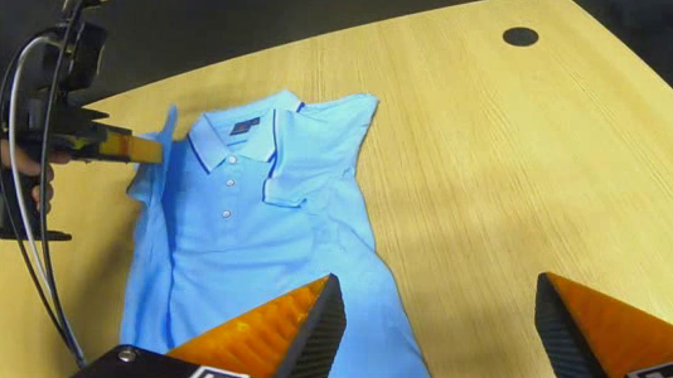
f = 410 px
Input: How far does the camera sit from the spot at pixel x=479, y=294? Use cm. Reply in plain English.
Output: The camera sees the spot at pixel x=479, y=294 at a depth of 29.4 centimetres.
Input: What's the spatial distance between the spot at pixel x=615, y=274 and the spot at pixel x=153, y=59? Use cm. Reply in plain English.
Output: The straight-line distance between the spot at pixel x=615, y=274 and the spot at pixel x=153, y=59 is 73.2 centimetres.
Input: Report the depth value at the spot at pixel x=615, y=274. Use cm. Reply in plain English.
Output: The range from the camera to the spot at pixel x=615, y=274 is 26.0 centimetres.
